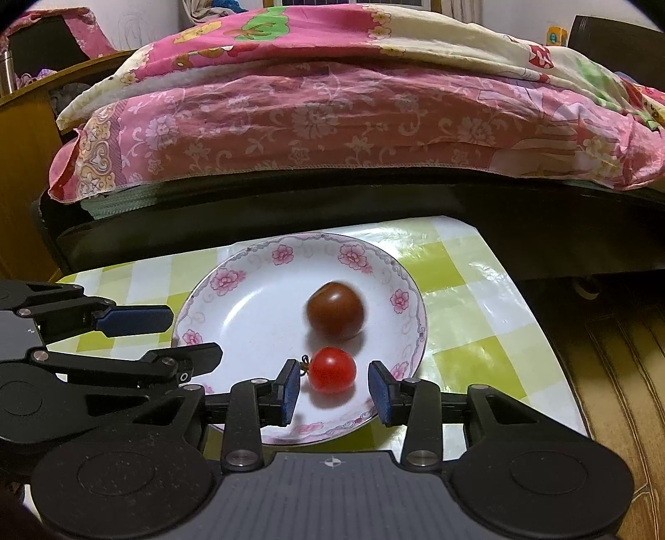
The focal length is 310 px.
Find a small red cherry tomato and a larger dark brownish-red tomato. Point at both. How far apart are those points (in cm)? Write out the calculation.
Small red cherry tomato: at (333, 370), depth: about 17.9 cm
Larger dark brownish-red tomato: at (336, 310), depth: about 19.6 cm
Offset across the image: about 3.5 cm
Depth offset = 19.6 - 17.9 = 1.7 cm
Total distance = sqrt(offset across the image^2 + depth offset^2) = sqrt(3.5^2 + 1.7^2) = 3.9 cm
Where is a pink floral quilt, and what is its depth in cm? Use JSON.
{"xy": [333, 124], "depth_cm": 25.8}
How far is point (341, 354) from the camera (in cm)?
18.5
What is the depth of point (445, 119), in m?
0.252
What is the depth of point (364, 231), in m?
0.301
